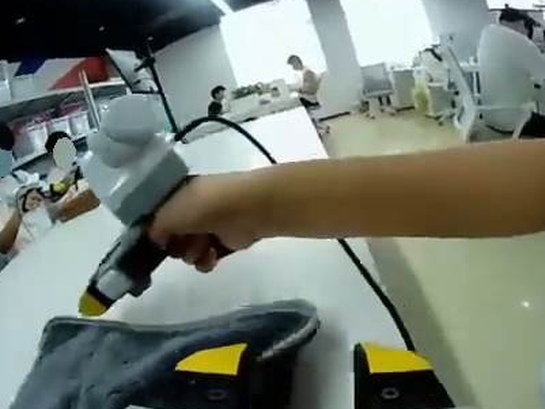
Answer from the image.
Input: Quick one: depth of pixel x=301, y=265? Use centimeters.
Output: About 25.0 centimeters
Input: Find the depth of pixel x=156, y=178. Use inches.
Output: About 7.3 inches
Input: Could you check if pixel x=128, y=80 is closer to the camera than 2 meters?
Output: Yes
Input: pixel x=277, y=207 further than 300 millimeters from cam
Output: No
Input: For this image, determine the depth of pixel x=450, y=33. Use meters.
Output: About 4.008 meters
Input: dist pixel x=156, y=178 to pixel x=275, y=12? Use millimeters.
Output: About 5464 millimeters
